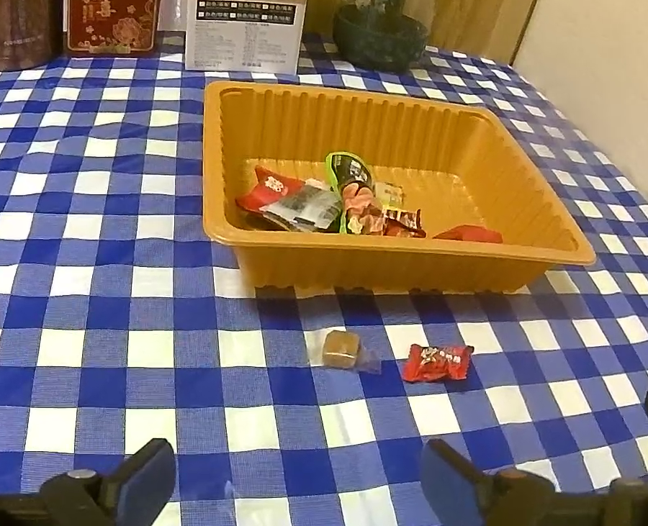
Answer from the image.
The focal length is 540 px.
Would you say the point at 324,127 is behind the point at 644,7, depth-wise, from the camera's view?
No
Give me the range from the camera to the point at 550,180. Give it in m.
0.556 metres
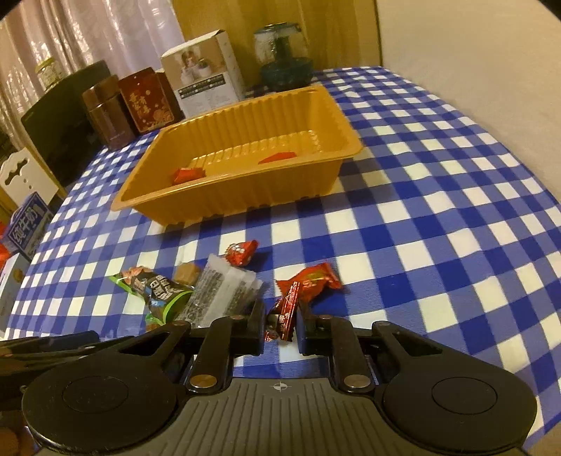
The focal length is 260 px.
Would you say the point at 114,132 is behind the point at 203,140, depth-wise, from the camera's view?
Yes
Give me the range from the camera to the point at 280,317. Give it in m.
0.132 metres
